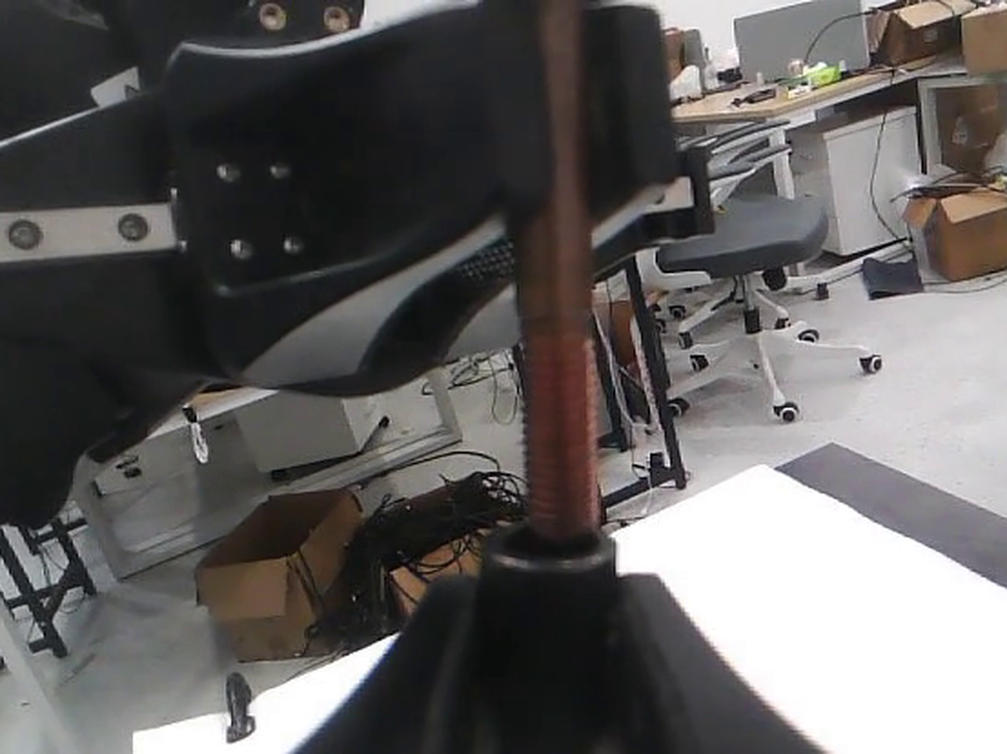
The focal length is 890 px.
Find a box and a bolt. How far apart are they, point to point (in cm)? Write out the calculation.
Box: at (264, 581), depth ≈ 198.9 cm
Bolt: at (26, 235), depth ≈ 14.4 cm
Gap across the image ≈ 69.5 cm
Depth gap = 198.9 − 14.4 = 184.5 cm
Straight-line distance = √(gap across the image² + depth gap²) = √(69.5² + 184.5²) = 197.2 cm
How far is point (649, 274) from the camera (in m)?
2.503
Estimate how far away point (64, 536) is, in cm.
282.9
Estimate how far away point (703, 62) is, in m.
3.828
